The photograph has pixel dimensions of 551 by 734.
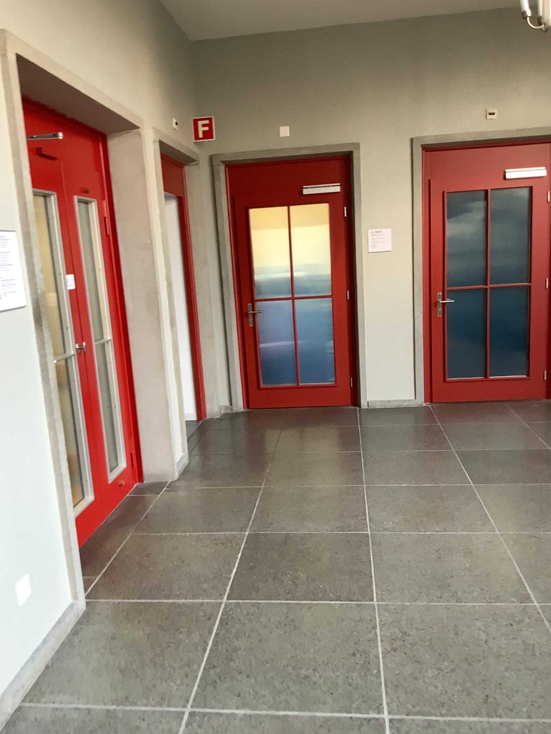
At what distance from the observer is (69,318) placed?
11.2 feet

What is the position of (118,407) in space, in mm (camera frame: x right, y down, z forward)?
(-1064, 283, 4082)

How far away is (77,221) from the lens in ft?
11.6

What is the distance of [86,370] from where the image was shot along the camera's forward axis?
361cm

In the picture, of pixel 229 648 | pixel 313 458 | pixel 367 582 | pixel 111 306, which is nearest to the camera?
pixel 229 648

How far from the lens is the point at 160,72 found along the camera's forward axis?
4.53 m

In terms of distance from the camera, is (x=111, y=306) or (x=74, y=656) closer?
(x=74, y=656)

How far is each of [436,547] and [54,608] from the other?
1.86 meters

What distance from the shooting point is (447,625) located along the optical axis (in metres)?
2.53

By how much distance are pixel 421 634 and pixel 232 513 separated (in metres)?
1.53

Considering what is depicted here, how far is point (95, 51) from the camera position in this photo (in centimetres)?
330

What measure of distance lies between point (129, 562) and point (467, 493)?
2.07 meters

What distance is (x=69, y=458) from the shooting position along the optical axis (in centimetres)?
335

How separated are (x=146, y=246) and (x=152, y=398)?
104 centimetres

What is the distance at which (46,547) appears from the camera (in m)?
2.55

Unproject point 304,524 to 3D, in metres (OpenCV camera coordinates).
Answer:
(0.16, 0.92, 3.52)

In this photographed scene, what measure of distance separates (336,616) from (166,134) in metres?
3.65

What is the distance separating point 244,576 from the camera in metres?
3.00

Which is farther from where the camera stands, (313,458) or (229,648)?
(313,458)

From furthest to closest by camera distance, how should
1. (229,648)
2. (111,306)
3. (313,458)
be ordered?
1. (313,458)
2. (111,306)
3. (229,648)

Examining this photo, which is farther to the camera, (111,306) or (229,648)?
(111,306)

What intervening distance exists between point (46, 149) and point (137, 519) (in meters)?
2.17

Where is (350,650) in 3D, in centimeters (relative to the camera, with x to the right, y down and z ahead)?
(29, 113, 241)
